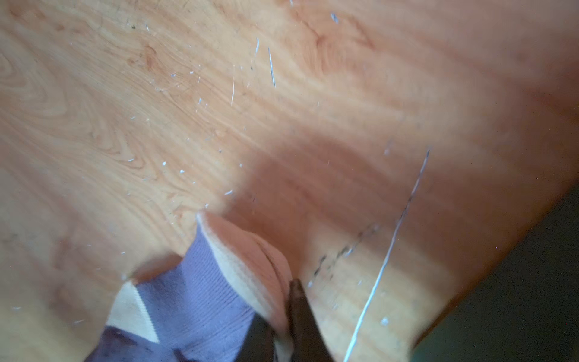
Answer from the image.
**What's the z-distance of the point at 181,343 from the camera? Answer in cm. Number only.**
14.6

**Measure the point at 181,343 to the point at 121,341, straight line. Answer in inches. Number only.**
2.0

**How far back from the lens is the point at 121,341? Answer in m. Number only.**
0.153

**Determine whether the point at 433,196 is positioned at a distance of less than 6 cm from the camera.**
no

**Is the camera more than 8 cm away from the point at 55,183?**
yes

